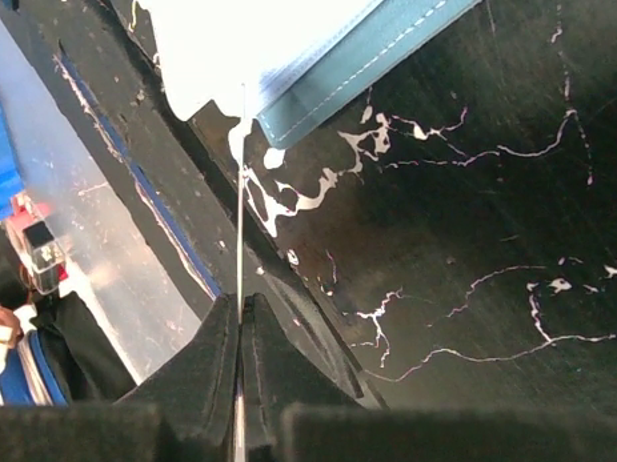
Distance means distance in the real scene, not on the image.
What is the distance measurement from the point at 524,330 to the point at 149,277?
30.3 cm

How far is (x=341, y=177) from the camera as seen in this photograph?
0.17 metres

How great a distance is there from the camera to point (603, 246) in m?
0.12

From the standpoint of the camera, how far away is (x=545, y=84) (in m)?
0.11

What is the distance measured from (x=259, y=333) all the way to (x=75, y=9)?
233 mm

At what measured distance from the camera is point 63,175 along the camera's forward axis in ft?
1.52

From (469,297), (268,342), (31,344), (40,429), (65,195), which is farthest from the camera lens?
(31,344)

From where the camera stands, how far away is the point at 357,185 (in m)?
0.16

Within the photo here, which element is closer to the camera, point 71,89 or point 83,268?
point 71,89

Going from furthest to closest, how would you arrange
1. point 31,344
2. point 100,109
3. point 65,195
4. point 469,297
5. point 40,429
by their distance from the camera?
point 31,344
point 65,195
point 100,109
point 469,297
point 40,429

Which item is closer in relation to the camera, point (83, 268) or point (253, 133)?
point (253, 133)

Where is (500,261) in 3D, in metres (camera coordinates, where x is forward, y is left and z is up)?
(0.138, -0.043, -0.007)

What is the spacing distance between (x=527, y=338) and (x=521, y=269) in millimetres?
21

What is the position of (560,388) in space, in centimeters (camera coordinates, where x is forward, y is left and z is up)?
(14.4, -5.9, -3.7)

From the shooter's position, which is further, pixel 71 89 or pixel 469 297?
pixel 71 89

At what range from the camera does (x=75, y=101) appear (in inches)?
12.98

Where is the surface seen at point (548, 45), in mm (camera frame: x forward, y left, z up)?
(103, -41, 32)

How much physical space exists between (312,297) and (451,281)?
86mm

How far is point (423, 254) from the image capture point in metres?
0.16

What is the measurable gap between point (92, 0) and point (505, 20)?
21.5 cm

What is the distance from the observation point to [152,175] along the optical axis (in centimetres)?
30.0

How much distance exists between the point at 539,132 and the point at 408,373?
4.12 inches

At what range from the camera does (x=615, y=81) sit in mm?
98
